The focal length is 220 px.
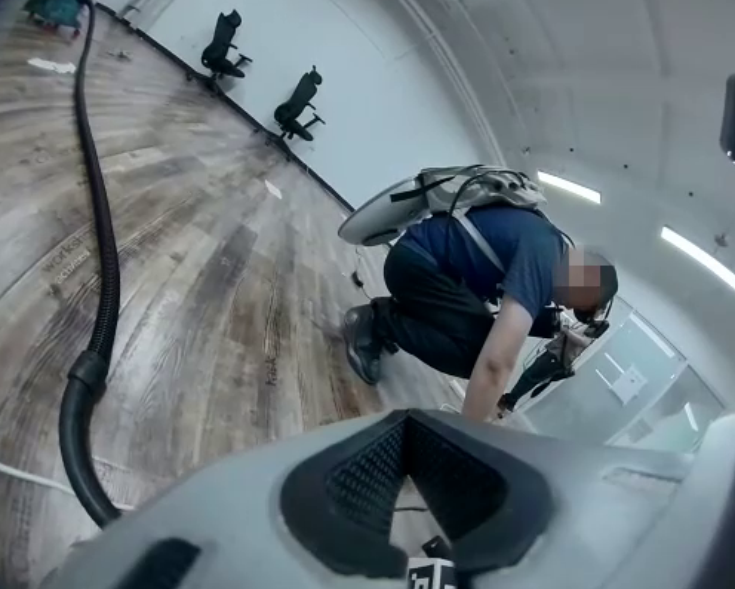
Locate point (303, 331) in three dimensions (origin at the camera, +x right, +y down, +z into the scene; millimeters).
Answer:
(-194, 109, 664)

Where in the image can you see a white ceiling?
(617, 61)

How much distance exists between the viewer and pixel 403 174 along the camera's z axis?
11.993 ft

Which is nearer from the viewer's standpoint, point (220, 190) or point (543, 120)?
point (220, 190)

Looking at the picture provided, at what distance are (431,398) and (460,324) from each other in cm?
54.0

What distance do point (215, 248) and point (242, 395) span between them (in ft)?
1.466

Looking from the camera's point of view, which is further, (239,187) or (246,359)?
(239,187)

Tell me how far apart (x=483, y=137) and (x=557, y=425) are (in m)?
4.910

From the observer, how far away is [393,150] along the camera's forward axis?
133.35 inches

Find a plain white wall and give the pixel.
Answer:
(366, 77)

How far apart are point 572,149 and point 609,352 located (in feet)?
11.289

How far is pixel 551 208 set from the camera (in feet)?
12.271

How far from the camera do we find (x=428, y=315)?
2.061 feet

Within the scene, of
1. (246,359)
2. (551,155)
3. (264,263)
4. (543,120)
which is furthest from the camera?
(551,155)

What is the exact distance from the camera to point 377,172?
3.554m

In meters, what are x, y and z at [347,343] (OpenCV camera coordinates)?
(-0.069, 0.165, 0.751)

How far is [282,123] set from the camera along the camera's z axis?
2519 mm

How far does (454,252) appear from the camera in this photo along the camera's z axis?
0.628 meters

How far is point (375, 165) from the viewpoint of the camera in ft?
11.417
